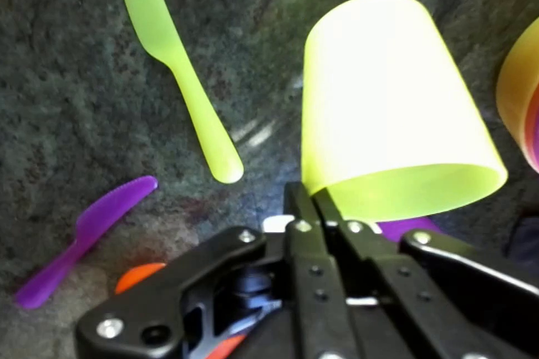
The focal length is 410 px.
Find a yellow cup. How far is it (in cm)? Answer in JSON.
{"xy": [392, 95], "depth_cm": 14.3}
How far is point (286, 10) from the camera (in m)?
0.233
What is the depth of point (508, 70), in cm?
24.2
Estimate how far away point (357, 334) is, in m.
0.076
